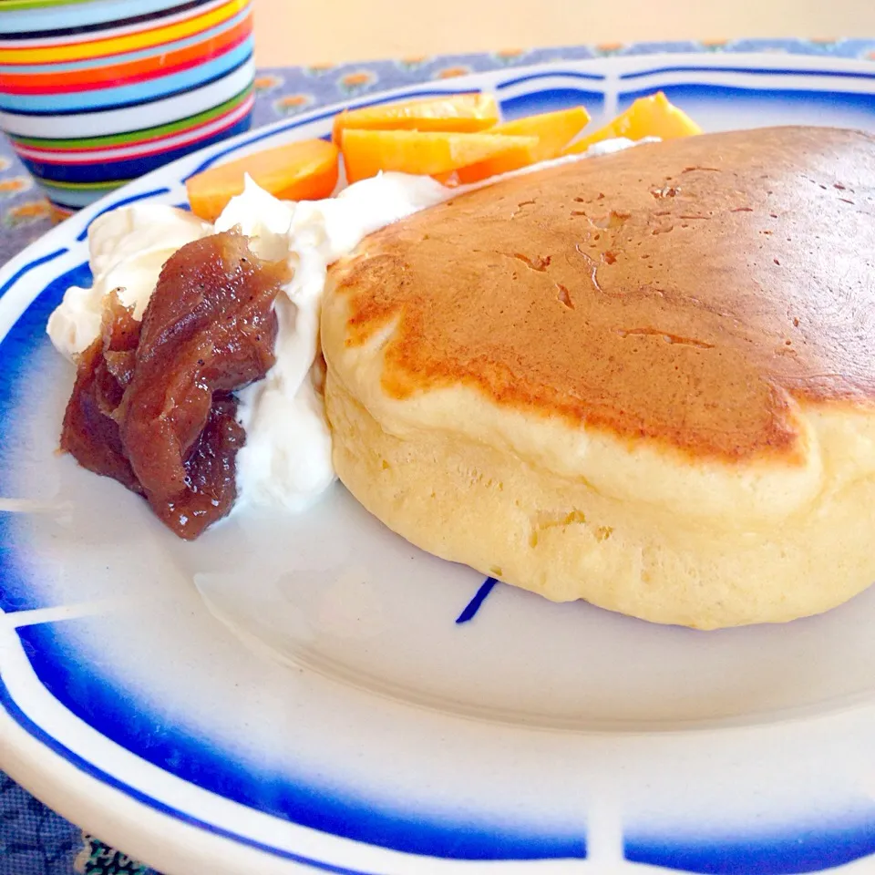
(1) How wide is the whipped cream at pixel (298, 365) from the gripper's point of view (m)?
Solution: ~0.069 m
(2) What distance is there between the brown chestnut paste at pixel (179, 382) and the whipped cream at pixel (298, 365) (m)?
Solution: ~0.026 m
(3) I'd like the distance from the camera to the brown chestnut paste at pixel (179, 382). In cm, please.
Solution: ~27.8 cm
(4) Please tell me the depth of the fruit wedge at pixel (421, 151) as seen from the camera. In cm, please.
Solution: ~33.1 cm
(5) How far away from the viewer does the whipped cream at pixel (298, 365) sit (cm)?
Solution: ~29.2 cm
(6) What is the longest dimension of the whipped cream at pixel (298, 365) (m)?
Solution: ~0.134 m
